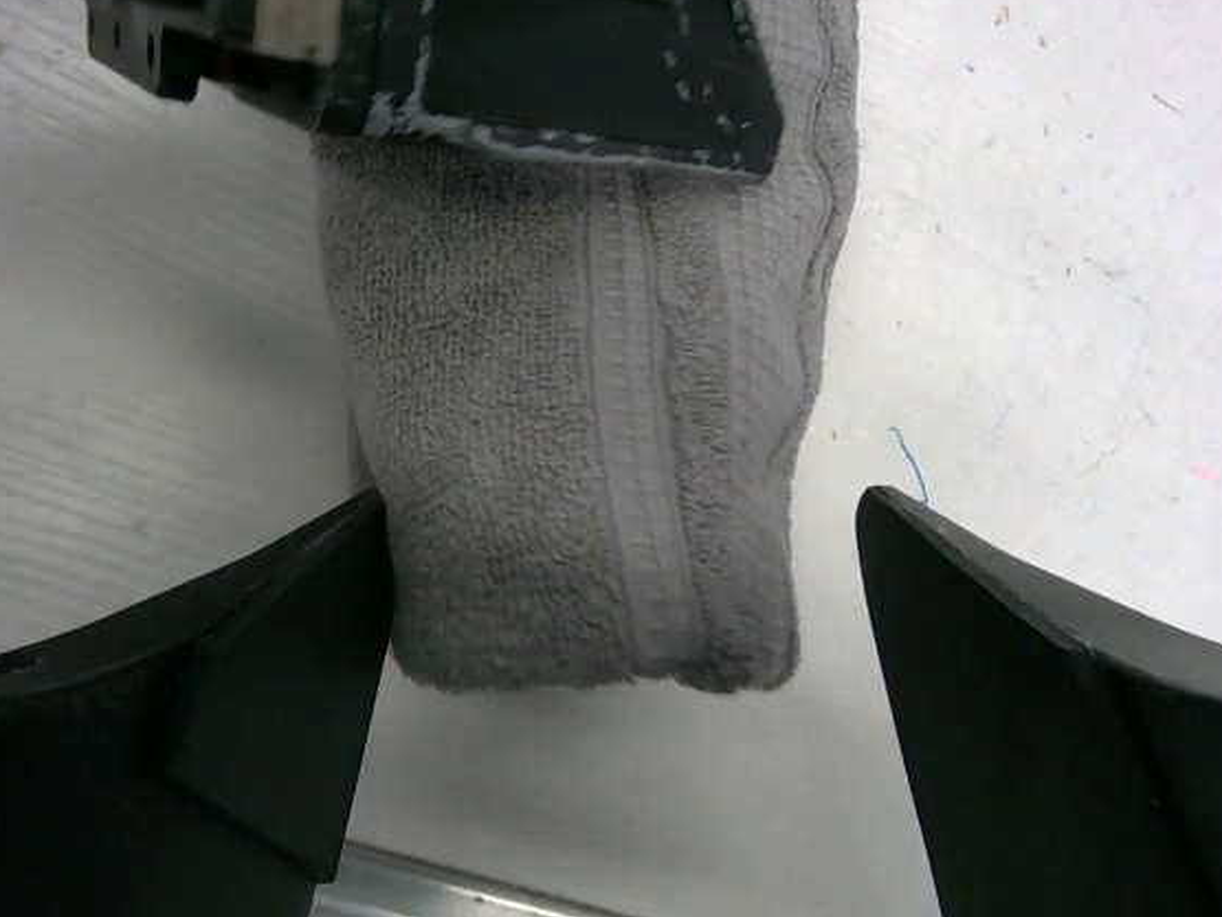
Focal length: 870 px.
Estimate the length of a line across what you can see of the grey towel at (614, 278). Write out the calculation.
Actual size ~ 8.4 cm
Edges: (326, 278), (829, 278)
Apparent size = 829 - 326 = 503 px
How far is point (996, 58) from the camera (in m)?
0.248
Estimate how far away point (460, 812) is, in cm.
20.2
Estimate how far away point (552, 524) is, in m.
0.121
